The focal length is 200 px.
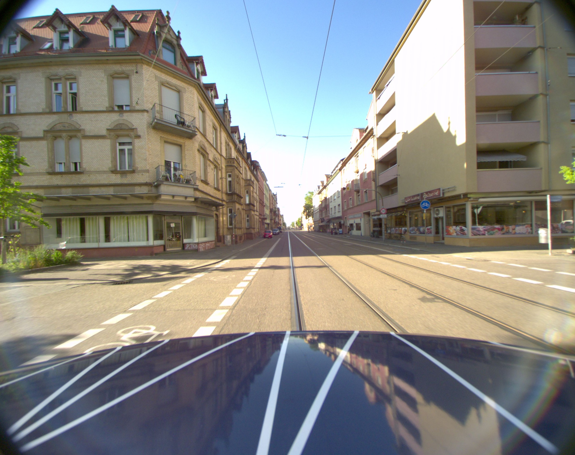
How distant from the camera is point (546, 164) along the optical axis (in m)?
11.7

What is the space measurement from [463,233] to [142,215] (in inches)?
796

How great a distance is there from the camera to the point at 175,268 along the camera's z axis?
30.2 feet

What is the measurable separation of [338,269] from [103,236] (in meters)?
14.8

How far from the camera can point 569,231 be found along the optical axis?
12532 millimetres

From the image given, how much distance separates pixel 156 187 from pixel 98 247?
5.21m

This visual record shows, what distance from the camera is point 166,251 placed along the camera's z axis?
538 inches

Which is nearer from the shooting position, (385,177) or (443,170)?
(443,170)

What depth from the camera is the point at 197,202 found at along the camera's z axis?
14.9 metres

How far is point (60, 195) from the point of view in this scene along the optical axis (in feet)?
41.3

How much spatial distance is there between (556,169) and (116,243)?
27051 millimetres

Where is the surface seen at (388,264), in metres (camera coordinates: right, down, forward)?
(4.36, 1.49, 8.79)

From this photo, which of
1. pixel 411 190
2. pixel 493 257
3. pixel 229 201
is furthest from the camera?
pixel 229 201

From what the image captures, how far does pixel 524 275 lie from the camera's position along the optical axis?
251 inches

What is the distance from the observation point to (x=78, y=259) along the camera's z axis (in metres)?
10.2

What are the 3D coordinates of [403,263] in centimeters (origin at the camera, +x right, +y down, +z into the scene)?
(498, 147, 878)

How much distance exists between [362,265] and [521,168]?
13536 mm

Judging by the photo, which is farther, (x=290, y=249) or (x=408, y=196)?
(x=408, y=196)

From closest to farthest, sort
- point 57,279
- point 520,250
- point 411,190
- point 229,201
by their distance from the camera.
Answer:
point 57,279
point 520,250
point 411,190
point 229,201

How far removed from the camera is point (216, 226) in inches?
769

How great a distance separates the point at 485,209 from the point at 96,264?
28150 mm

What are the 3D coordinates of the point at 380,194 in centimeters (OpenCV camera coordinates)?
(1057, -408, 2329)

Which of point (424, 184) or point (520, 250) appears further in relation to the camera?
point (424, 184)
